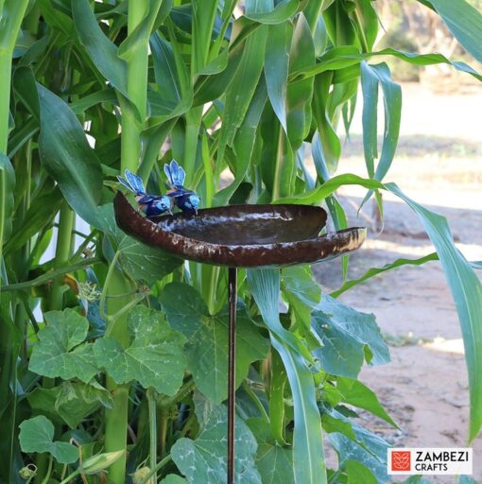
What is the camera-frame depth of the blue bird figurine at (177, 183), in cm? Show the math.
Edges: (165, 163), (194, 214)
Physical span parallel to the image plane ≈ 7.8 cm
Span in pixels = √((194 − 165)² + (214 − 163)²) = 59 px
Focal length ≈ 1590 px
Depth = focal length × physical span / span in pixels = 1590 × 7.8 / 59 = 210.2 cm
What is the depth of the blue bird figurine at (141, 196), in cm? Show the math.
Edges: (117, 176), (171, 214)
Physical span parallel to the image plane ≈ 8.6 cm
Span in pixels = √((171 − 117)² + (214 − 176)²) = 66 px
Depth = focal length × physical span / span in pixels = 1590 × 8.6 / 66 = 207.2 cm
